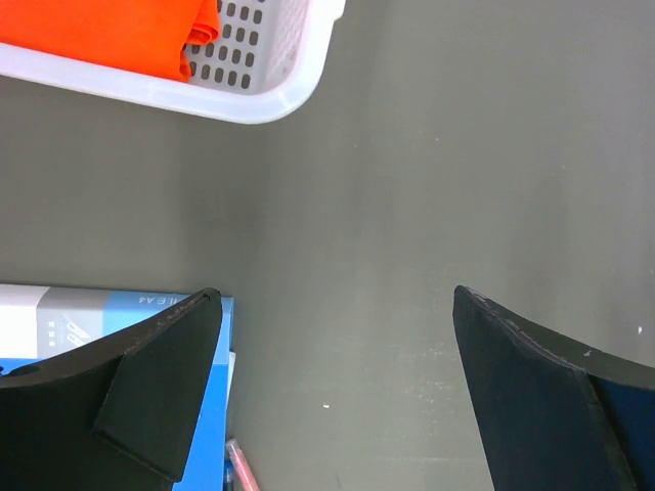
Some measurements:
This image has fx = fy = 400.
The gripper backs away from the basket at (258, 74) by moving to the right.
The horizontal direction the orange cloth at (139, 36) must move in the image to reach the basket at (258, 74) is right.
